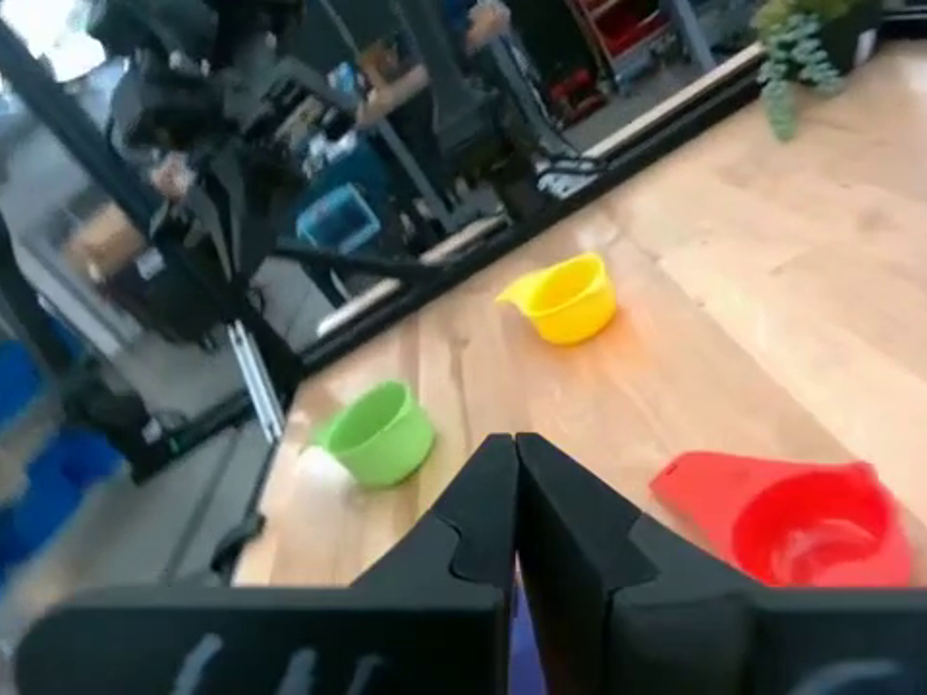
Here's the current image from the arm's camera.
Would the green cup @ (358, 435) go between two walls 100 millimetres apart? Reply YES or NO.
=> YES
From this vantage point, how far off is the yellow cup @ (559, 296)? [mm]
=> That's 488 millimetres.
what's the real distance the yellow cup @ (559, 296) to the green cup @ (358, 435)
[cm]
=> My estimate is 19.2 centimetres.
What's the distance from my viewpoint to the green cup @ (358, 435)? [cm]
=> Roughly 49.4 centimetres from the viewpoint.
